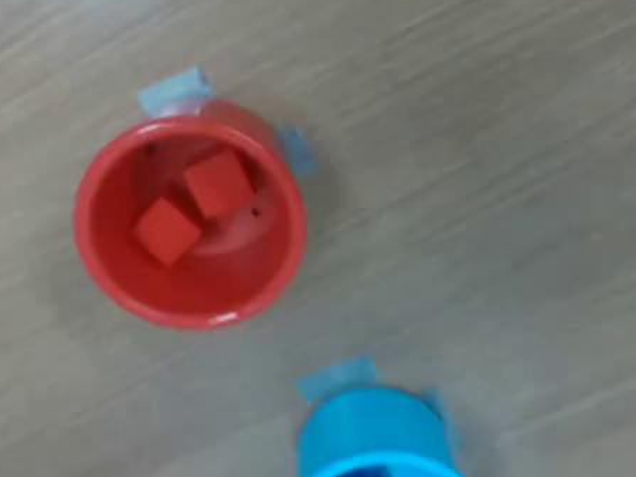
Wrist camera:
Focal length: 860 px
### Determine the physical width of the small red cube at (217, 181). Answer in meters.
About 0.026m.

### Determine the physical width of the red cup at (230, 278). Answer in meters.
About 0.095m.

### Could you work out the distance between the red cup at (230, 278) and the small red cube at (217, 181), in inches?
About 2.0in.

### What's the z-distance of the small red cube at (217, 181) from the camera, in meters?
About 0.387m.

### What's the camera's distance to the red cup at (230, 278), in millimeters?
About 410mm.

